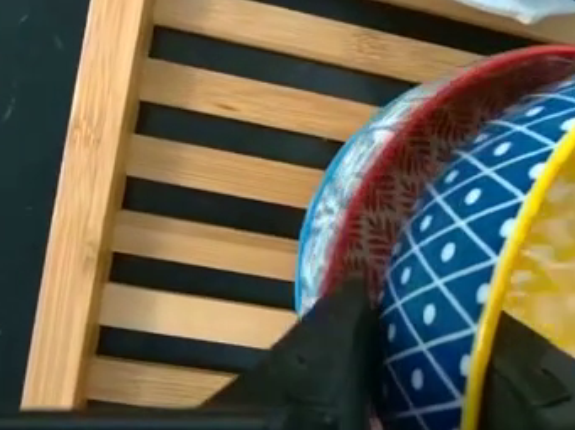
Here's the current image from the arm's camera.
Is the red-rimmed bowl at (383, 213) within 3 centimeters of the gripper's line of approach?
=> Yes
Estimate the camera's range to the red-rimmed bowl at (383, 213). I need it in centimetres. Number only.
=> 11.3
